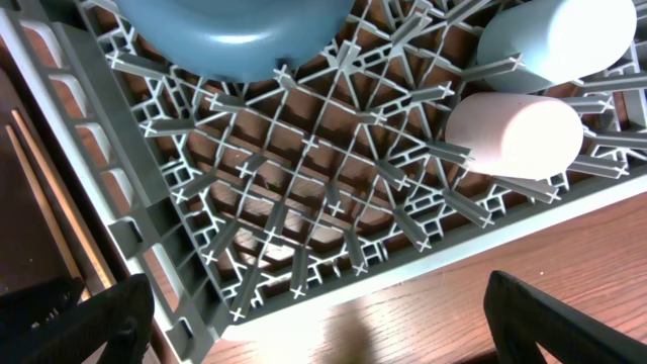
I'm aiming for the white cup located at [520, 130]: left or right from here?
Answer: Hmm, right.
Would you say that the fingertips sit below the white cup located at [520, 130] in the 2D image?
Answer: Yes.
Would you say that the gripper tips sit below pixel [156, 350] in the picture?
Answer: No.
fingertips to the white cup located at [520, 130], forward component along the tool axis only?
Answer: Roughly 148 mm ahead of the tips.
